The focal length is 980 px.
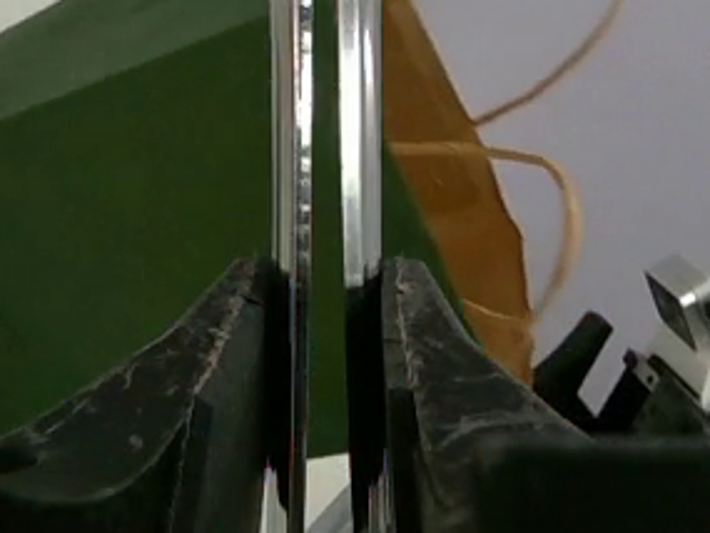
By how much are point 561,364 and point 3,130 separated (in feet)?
1.158

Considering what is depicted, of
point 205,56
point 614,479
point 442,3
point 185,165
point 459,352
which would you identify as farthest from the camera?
point 442,3

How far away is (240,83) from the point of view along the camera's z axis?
0.365 meters

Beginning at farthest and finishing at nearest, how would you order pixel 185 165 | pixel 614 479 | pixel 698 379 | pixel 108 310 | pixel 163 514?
pixel 698 379
pixel 108 310
pixel 185 165
pixel 163 514
pixel 614 479

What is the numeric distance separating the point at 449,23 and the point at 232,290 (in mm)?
839

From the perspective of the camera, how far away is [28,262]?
437 millimetres

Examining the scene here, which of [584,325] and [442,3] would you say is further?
[442,3]

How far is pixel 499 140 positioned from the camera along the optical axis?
935mm

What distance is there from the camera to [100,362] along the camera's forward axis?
470mm

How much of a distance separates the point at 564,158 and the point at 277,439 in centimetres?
82.7

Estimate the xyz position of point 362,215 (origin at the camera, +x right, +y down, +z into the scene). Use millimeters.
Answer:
(1, -7, 130)

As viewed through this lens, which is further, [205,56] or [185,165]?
[185,165]

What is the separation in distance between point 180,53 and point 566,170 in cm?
61.7

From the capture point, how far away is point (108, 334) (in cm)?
45.7

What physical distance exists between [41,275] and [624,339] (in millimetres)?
643

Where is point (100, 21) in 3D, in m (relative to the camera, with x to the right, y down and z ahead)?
(-0.113, -0.109, 0.426)

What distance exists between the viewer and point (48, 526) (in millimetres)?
47

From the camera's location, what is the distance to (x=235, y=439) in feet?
0.314

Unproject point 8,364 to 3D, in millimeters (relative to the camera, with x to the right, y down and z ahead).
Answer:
(-169, 47, 483)

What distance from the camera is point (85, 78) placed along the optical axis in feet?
1.258

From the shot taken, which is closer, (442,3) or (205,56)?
(205,56)

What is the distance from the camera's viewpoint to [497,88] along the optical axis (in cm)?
92.5

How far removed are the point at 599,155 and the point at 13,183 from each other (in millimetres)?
622
